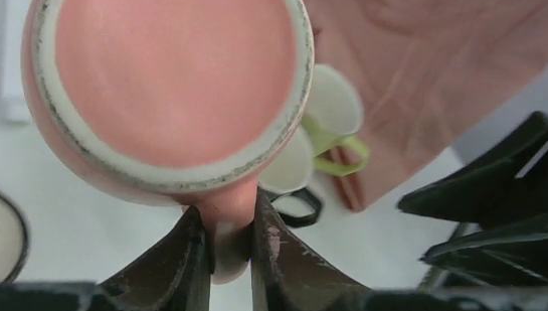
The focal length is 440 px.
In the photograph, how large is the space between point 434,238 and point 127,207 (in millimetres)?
445

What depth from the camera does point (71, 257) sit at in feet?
1.11

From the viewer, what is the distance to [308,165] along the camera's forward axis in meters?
0.38

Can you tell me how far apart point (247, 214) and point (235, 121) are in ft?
0.13

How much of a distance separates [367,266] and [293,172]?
0.21m

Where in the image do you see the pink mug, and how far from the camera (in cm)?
(170, 48), 8.2 cm

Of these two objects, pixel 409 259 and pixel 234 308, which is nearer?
pixel 234 308

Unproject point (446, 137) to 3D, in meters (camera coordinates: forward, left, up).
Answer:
(0.533, -0.203, 0.022)

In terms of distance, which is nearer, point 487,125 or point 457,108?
point 457,108

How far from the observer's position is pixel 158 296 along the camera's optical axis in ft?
0.22

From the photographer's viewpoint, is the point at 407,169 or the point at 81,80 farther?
the point at 407,169

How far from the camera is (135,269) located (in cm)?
8.3

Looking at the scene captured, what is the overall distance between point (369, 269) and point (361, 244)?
3.1cm

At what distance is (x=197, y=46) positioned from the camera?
0.272 ft

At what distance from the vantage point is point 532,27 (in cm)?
45.7

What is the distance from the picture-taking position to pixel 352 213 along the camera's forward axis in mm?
555

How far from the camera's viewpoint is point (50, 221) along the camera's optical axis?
33.8 centimetres

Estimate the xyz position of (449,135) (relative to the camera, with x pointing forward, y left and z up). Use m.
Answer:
(0.530, -0.206, 0.024)
